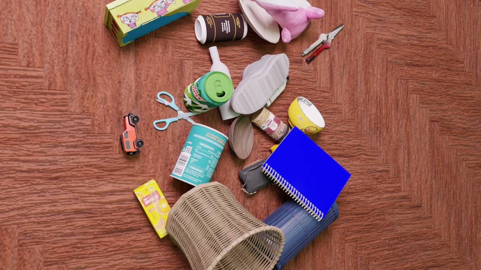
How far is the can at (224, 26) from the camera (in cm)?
92.2
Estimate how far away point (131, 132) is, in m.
0.810
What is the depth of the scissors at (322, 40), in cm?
109.0
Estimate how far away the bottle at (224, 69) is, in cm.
93.0
